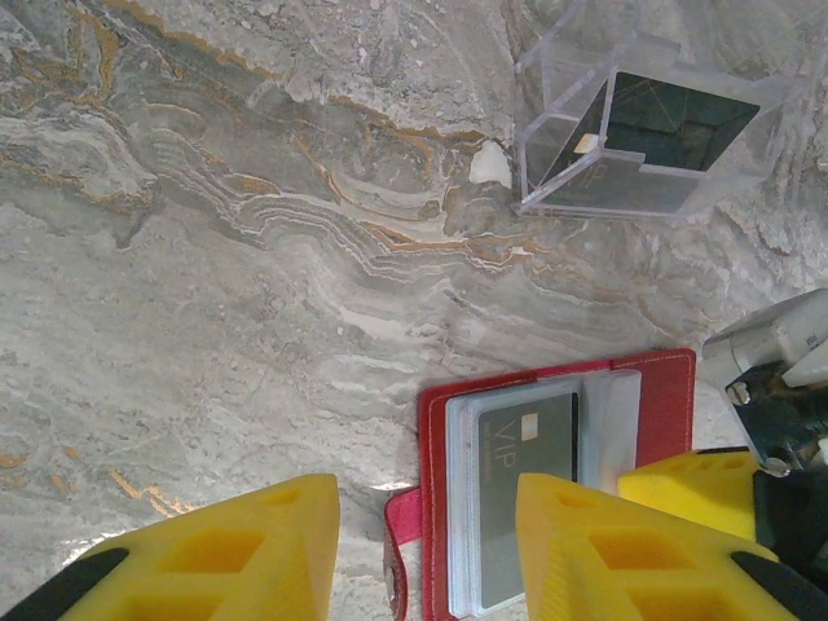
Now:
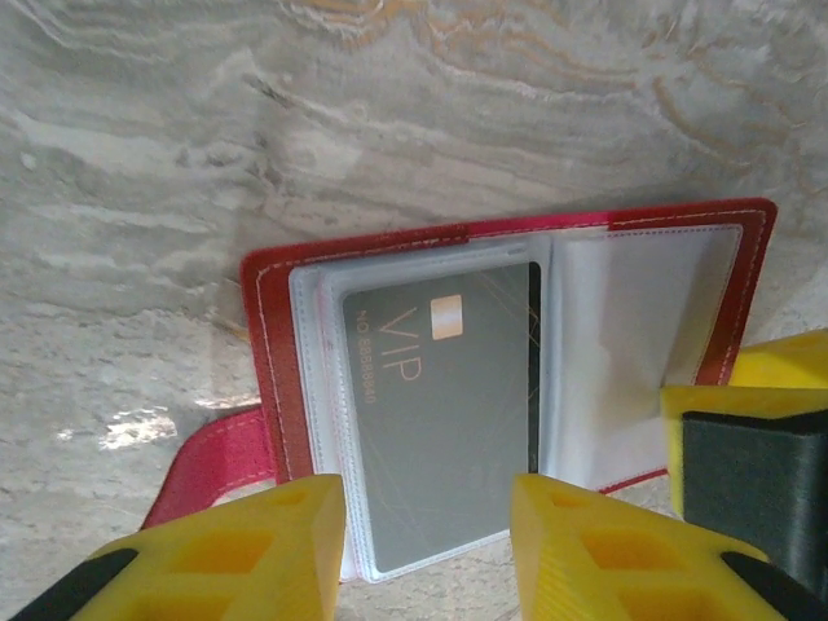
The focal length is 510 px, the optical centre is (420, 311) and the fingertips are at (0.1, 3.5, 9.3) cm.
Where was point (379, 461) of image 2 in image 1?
[488, 523]
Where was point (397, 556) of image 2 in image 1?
[496, 596]
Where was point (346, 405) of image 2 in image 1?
[474, 484]
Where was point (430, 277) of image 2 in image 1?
[522, 402]
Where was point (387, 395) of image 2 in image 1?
[496, 477]
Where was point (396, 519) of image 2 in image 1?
[496, 566]
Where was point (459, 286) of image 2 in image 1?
[537, 408]
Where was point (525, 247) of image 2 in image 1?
[570, 384]
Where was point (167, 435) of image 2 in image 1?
[367, 500]
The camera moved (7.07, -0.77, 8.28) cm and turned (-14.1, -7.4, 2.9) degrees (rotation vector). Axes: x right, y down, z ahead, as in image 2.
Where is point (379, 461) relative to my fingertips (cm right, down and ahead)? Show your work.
Same point in image 1: (488, 523)
Lens distortion: small
Corrected for the turn = (488, 523) rotated by (14.1, 7.4, -2.9) degrees = (557, 385)
Shift in x = 557 - 379 = 178 px
Pixels from centre = 557 - 420 = 137 px
Depth = (focal length * move right - pixels from centre * move ahead) / shift = (510 * 7.07 - 137 * 8.28) / 178 = (3605.7 - 1134.36) / 178 = 2471.34 / 178 = 13.9 cm
Right of the camera = (x - centre x) * depth / focal length = (379 - 420) * 13.9 / 510 = -1.1 cm
Down from the camera = (y - centre y) * depth / focal length = (461 - 311) * 13.9 / 510 = 4.1 cm
From the fingertips = (right, down, depth) - fingertips = (-1.1, 4.1, 13.9) - (0.1, 3.5, 9.3) = (-1.2, 0.6, 4.6) cm
Is that point where the fingertips would close? no
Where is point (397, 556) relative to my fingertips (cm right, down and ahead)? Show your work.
Same point in image 1: (496, 596)
Lens distortion: small
Corrected for the turn = (496, 596) rotated by (14.1, 7.4, -2.9) degrees = (565, 449)
Shift in x = 565 - 397 = 168 px
Pixels from centre = 565 - 420 = 145 px
Depth = (focal length * move right - pixels from centre * move ahead) / shift = (510 * 7.07 - 145 * 8.28) / 168 = (3605.7 - 1200.6) / 168 = 2405.1 / 168 = 14.3 cm
Right of the camera = (x - centre x) * depth / focal length = (397 - 420) * 14.3 / 510 = -0.6 cm
Down from the camera = (y - centre y) * depth / focal length = (556 - 311) * 14.3 / 510 = 6.9 cm
From the fingertips = (right, down, depth) - fingertips = (-0.6, 6.9, 14.3) - (0.1, 3.5, 9.3) = (-0.7, 3.4, 5.0) cm
Is that point where the fingertips would close? no
